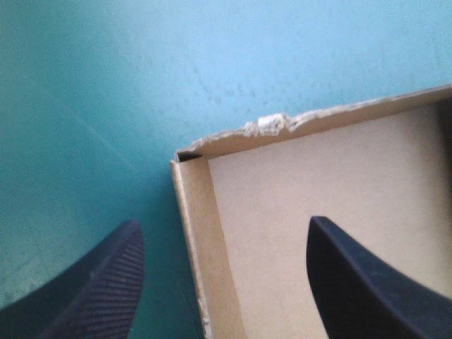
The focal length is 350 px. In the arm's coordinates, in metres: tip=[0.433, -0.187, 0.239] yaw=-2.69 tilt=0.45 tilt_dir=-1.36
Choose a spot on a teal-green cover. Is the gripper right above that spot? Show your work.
Teal-green cover: pixel (85, 106)
Where the gripper would land: (203, 207)
Gap right in the picture ~ -0.085 m
Gap up in the picture ~ 0.077 m
Picture right, in the arm's axes = (cos(yaw), sin(yaw)) = (cos(-2.69), sin(-2.69)) = (-0.900, -0.436)
Picture up, in the arm's axes = (-sin(yaw), cos(yaw)) = (0.436, -0.900)
Move = gap right * picture right + gap up * picture up = -0.085 * (-0.900, -0.436) + 0.077 * (0.436, -0.900) = (0.110, -0.032) m
New position = tip + move = (0.433, -0.187) + (0.110, -0.032) = (0.543, -0.219) m
Length of the move = sqrt(0.110**2 + (-0.032)**2) = 0.115 m
Lined up (within 0.02 m)? 0.115 >= 0.02, so no
